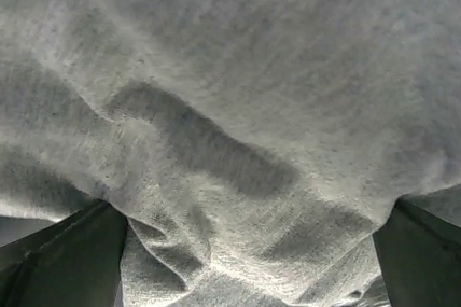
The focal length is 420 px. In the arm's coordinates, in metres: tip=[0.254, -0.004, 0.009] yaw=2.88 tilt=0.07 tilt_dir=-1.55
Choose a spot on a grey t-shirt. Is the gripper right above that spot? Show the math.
Grey t-shirt: pixel (246, 63)
Spot straight below the gripper: (247, 198)
Gap right in the image ≈ 0.001 m
Gap up in the image ≈ 0.065 m
Image right, in the arm's axes = (cos(yaw), sin(yaw)) = (cos(2.88), sin(2.88)) = (-0.966, 0.259)
Image up, in the arm's axes = (-sin(yaw), cos(yaw)) = (-0.259, -0.966)
Move = gap right · image right + gap up · image up = 0.001 · (-0.966, 0.259) + 0.065 · (-0.259, -0.966) = (-0.018, -0.063) m
New position = tip + move = (0.254, -0.004) + (-0.018, -0.063) = (0.236, -0.067) m
Length of the move = √((-0.018)² + (-0.063)²) = 0.066 m
Lined up (within 0.02 m)? 0.066 ≥ 0.02, so no
